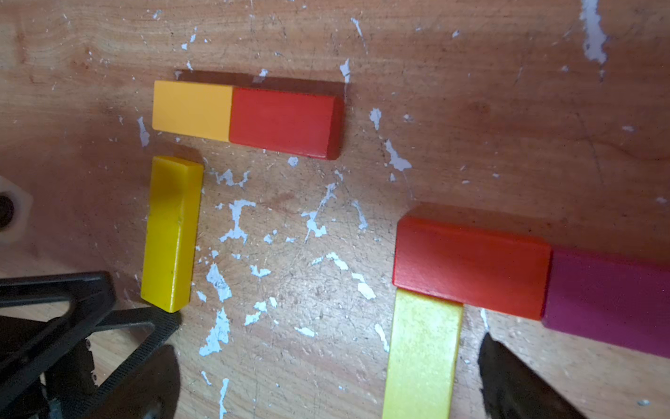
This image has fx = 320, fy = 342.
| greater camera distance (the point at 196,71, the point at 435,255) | the point at 196,71 |
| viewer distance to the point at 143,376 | 3.2in |
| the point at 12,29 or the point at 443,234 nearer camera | the point at 443,234 |
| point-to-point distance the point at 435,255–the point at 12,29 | 15.6in |
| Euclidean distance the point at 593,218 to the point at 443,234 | 2.3in |
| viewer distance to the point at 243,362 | 8.2in |
